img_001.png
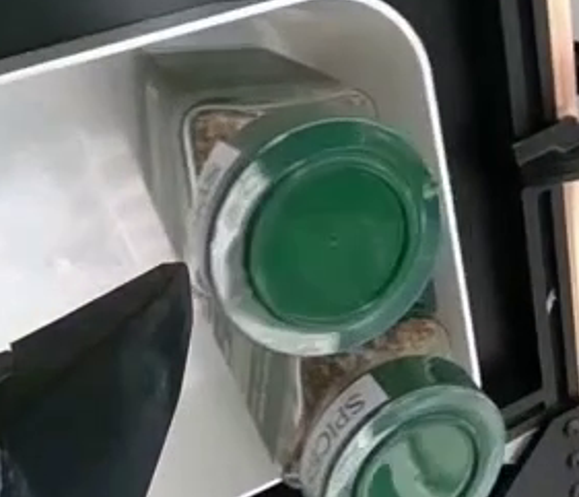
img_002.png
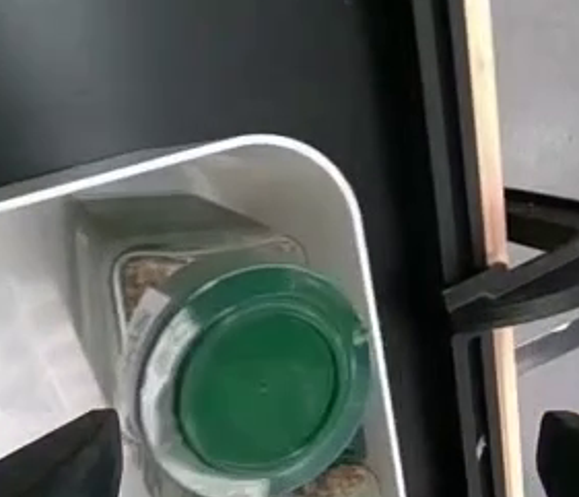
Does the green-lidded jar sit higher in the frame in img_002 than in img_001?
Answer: no
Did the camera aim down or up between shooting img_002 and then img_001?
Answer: down
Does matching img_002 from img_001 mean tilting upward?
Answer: yes
